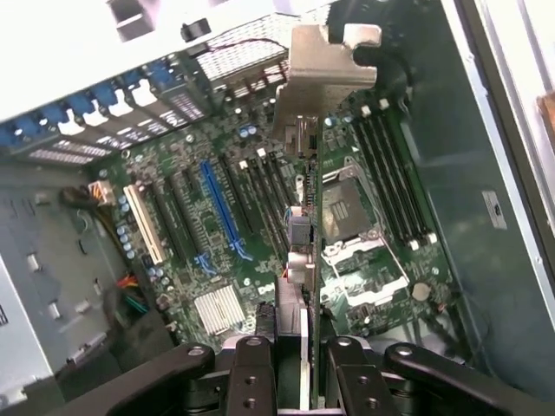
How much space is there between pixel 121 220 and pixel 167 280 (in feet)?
0.265

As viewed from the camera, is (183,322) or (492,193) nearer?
(492,193)

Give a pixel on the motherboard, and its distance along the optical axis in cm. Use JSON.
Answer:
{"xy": [259, 286], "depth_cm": 36.9}

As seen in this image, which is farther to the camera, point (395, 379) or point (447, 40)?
point (447, 40)

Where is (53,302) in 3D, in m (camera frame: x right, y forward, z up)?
(-0.166, 0.251, -0.067)

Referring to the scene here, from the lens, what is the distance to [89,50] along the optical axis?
372mm

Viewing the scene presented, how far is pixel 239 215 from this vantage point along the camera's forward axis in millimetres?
362

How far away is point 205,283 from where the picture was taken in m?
0.368

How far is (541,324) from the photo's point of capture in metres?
0.237

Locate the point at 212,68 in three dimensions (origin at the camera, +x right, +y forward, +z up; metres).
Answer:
(-0.055, 0.293, 0.123)

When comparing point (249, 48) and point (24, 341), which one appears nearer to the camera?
point (24, 341)

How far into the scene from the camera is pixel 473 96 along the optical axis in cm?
21.4

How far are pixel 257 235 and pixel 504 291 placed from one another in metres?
0.228

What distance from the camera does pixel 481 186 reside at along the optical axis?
25.3 centimetres

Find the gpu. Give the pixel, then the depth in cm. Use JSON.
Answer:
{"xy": [298, 260], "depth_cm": 14.3}

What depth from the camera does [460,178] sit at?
282 millimetres

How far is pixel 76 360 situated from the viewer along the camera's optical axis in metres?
0.245

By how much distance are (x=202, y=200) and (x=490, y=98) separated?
26.8 cm

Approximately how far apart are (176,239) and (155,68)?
0.602ft
